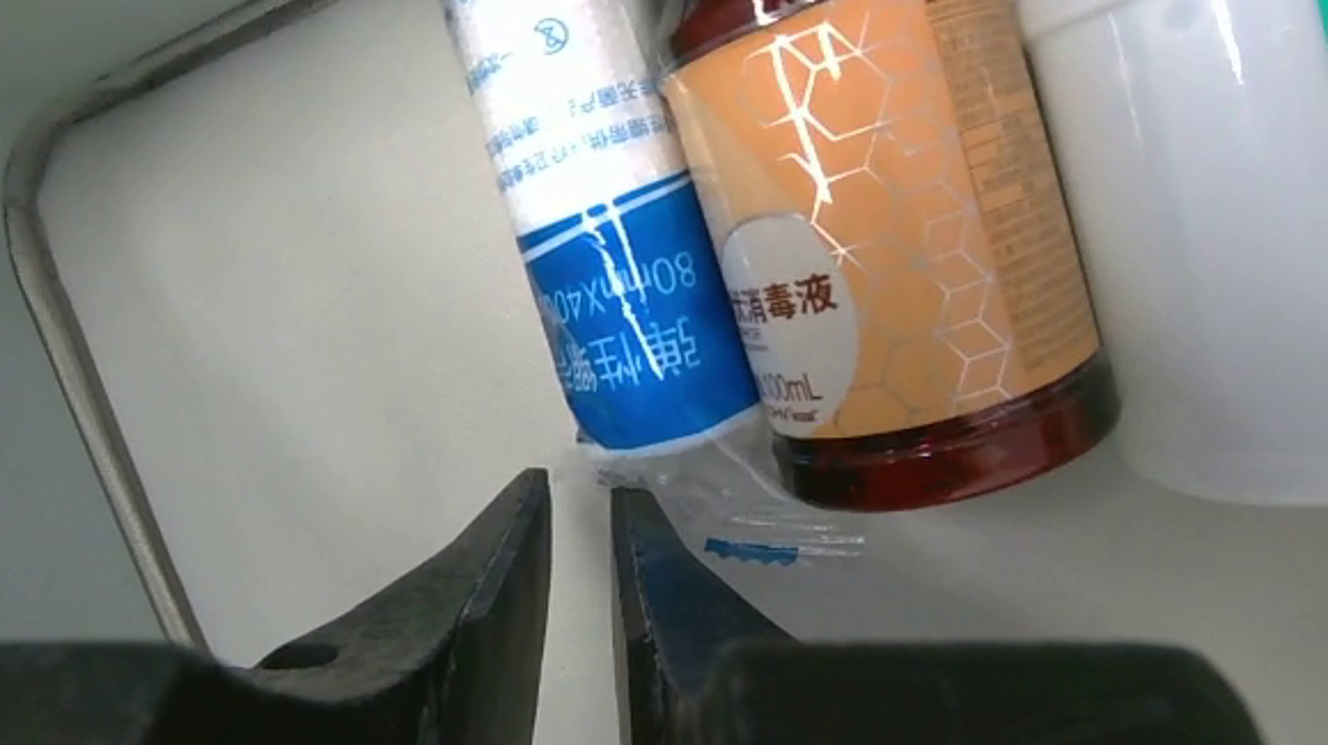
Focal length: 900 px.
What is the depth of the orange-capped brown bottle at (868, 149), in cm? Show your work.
Physical span ≈ 3.9 cm
Opposite edges: (702, 193), (1037, 105)
Apparent span = √((1037 − 702)² + (193 − 105)²) = 346 px
Depth = focal length × physical span / apparent span = 900 × 3.9 / 346 = 10.1 cm
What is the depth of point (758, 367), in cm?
11.7
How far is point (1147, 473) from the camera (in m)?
0.111
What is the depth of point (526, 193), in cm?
12.6
